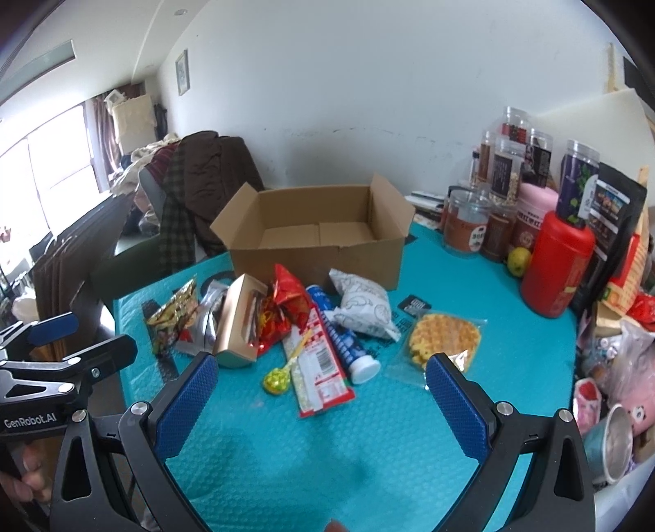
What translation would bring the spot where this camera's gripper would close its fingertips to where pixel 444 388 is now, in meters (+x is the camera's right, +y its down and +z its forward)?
(0.048, 0.008, -0.043)

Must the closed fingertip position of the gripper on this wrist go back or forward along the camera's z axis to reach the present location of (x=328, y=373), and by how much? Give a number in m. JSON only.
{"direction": "forward", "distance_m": 0.110}

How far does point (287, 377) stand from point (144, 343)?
0.224 metres

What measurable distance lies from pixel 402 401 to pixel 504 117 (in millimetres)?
601

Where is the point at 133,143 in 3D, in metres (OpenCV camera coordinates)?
(-2.138, -1.538, 1.925)

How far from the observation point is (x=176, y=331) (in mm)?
264

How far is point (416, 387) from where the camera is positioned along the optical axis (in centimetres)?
23.9

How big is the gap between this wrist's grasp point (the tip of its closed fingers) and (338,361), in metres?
0.125

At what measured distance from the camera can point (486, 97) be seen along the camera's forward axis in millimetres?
370

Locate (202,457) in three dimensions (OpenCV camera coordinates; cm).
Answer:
(-11.8, 17.4, 18.0)

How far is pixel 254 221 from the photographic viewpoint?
1.496ft

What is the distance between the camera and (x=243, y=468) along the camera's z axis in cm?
17.6

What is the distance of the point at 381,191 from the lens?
428 millimetres

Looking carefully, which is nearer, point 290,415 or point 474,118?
point 290,415

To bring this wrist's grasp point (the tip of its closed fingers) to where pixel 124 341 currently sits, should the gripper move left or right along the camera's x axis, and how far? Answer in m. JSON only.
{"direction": "left", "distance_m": 0.117}

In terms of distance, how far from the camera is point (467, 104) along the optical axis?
0.415 meters

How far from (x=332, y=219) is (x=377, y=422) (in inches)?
16.87

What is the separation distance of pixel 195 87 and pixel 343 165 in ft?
4.893

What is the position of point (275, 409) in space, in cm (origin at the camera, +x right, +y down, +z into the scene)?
(-4.8, 13.2, 22.9)

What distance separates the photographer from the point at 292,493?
0.522 feet

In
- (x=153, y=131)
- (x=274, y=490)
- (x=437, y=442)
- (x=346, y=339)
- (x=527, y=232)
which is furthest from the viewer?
(x=153, y=131)

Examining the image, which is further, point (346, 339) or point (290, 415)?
point (346, 339)

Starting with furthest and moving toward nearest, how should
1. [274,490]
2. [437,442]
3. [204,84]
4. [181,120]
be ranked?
1. [181,120]
2. [204,84]
3. [437,442]
4. [274,490]

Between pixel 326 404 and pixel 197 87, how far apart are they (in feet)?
6.577

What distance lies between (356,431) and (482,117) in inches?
25.64

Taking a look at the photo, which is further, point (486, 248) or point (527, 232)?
point (486, 248)

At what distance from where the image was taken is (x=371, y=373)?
0.810 feet
